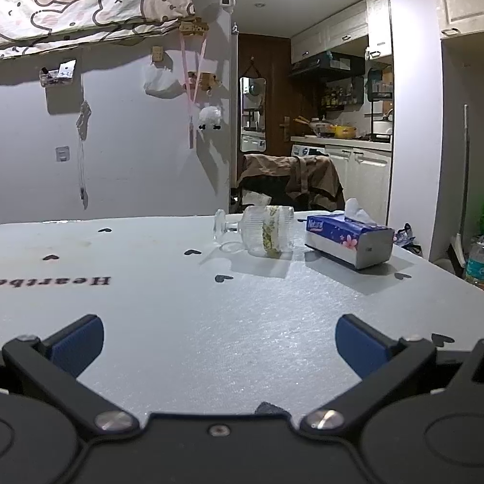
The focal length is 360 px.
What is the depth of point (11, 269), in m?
0.488
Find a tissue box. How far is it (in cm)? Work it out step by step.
Pixel: (360, 244)
Edges: (342, 259), (353, 220)
Size in the image = sqrt((353 - 342)^2 + (259 - 220)^2) = 41 px
Real size ≈ 5.9 cm
Depth = focal length * real size / size in the image = 360 * 5.9 / 41 = 51.8 cm
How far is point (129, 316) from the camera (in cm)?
37.2
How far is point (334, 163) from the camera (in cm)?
269.0
